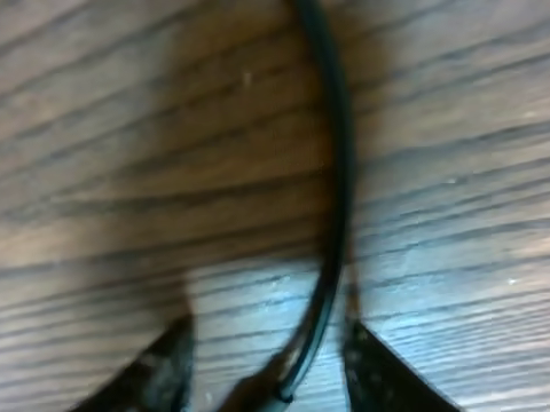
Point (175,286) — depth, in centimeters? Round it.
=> 9
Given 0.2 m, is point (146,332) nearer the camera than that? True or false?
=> True
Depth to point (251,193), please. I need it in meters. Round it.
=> 0.08
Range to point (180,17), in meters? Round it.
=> 0.07
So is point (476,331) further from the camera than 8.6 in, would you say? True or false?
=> False
